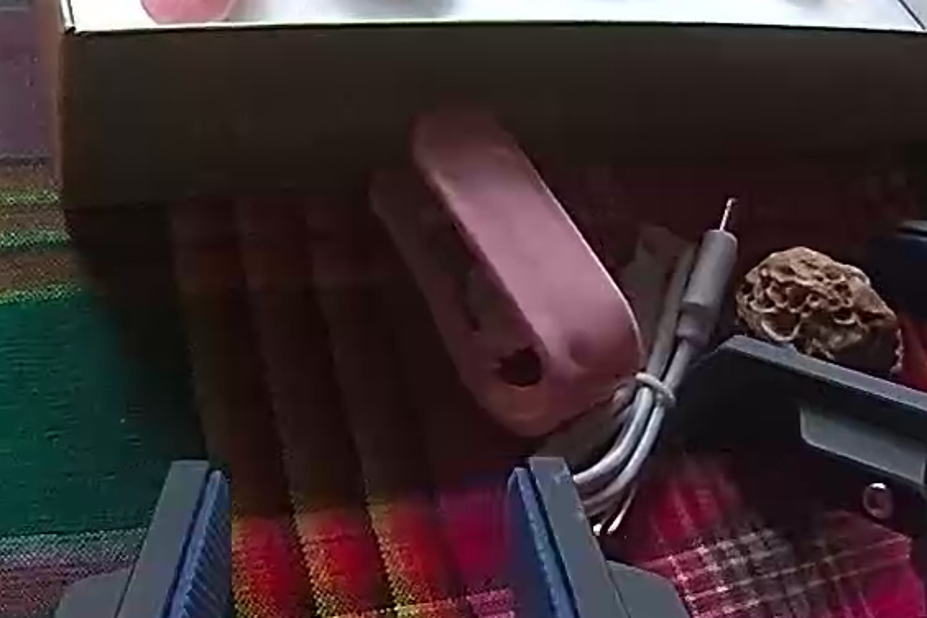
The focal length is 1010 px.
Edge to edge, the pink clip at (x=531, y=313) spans 0.025 m.
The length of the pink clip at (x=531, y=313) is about 0.047 m.
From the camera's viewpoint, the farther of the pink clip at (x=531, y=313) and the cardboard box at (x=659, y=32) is the cardboard box.
